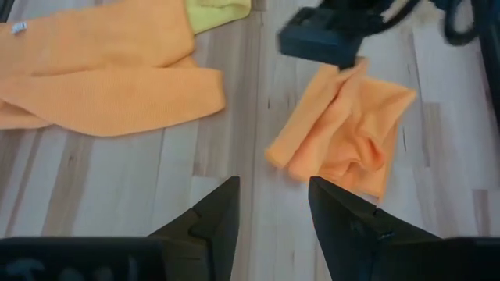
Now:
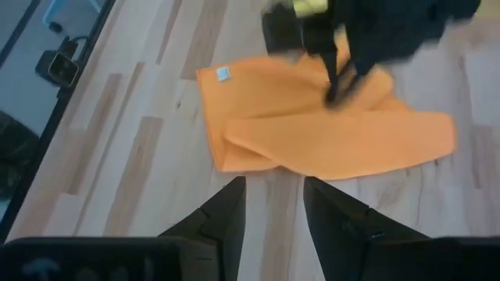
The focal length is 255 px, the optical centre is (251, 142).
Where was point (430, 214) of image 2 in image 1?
[385, 196]
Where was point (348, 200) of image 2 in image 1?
on the gripper
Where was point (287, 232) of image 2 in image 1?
[244, 232]
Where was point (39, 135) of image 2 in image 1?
out of view
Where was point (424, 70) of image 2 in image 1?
[376, 48]
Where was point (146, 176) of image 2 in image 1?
[83, 186]
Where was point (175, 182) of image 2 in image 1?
[117, 189]
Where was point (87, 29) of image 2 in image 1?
out of view
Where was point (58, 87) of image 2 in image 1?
out of view
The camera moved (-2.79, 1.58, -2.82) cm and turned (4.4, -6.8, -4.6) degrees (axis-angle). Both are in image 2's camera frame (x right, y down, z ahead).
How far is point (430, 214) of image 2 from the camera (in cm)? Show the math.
Match in image 1: (385, 196)
Lens distortion: small
With the camera's turn undone = (385, 196) rotated by (-4.4, 6.8, 4.6) degrees = (424, 235)
Shift in y = 235 - 214 = 21 px
Pixels from centre = 235 - 142 = 93 px
Depth = (focal length · move down - pixels from centre · move ahead) / shift = (255 · 1.58 - 93 · (-2.82)) / 21 = (402.9 - (-262.26)) / 21 = 665.16 / 21 = 31.7 cm
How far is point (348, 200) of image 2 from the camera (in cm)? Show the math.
Match in image 1: it moves with the camera, so can't triangulate
Depth by eye ≈ 8.0 cm
